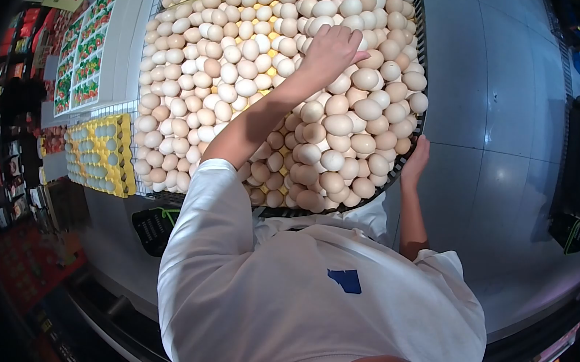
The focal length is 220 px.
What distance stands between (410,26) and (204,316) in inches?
25.11

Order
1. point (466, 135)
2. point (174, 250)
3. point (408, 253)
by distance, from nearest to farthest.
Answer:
point (174, 250) → point (408, 253) → point (466, 135)

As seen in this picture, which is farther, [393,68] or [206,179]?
[393,68]

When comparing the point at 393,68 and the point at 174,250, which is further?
the point at 393,68

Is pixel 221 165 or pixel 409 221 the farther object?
pixel 409 221

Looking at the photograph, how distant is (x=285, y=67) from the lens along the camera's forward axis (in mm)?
449

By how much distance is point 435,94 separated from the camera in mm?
1047

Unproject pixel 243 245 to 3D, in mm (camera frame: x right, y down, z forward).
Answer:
(-64, 87, 291)

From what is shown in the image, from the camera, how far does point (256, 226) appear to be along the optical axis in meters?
0.564

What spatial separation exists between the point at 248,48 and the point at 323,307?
1.724ft

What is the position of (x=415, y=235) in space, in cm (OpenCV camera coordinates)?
(26.0, 11.9, 40.8)

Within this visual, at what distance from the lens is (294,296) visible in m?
0.204

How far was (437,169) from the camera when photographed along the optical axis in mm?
1337

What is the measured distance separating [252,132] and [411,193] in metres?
0.341

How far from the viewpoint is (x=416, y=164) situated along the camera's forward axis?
411 mm

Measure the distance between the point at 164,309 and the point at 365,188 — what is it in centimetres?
43.3

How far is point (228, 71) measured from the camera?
1.566 ft

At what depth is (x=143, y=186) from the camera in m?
0.699

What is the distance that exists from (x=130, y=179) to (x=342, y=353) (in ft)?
2.759

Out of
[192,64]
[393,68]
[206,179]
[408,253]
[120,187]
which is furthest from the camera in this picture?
[120,187]

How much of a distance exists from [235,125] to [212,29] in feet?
1.033

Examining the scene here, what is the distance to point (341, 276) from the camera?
267mm

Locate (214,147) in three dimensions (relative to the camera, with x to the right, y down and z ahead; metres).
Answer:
(-0.129, -0.054, 0.361)
